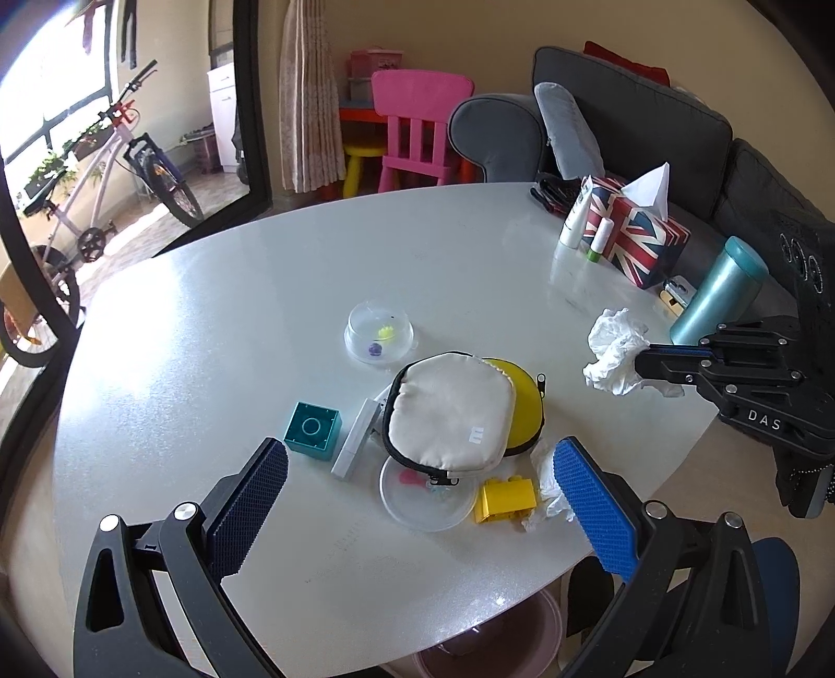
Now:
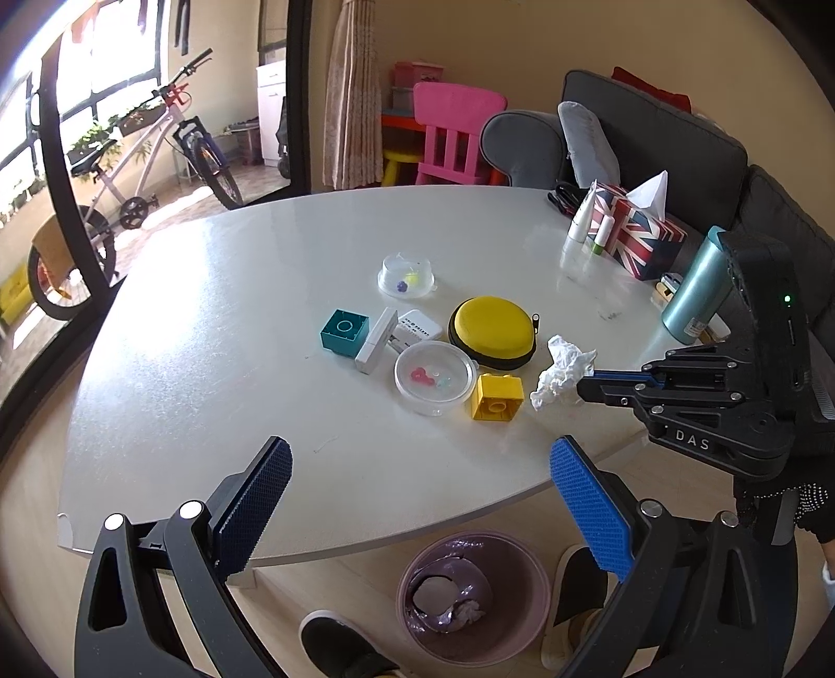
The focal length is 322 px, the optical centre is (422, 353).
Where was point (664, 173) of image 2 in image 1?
[666, 167]
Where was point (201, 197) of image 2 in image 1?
[161, 215]
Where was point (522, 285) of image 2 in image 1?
[518, 322]
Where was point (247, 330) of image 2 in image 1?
[202, 425]
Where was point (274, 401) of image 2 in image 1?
hidden
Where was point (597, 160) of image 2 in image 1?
[581, 146]
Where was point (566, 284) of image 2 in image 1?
[564, 310]
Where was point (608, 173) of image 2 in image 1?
[593, 159]
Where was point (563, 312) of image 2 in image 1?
[566, 355]
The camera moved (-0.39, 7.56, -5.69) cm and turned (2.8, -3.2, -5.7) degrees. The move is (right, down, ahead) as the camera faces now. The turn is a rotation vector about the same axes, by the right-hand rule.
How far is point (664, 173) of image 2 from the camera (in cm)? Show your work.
Same point in image 1: (666, 167)
Lens distortion: too large to triangulate
Depth ≈ 34.7 cm
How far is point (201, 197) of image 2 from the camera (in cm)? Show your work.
Same point in image 1: (161, 215)
Lens distortion: too large to triangulate
Depth ≈ 155.3 cm
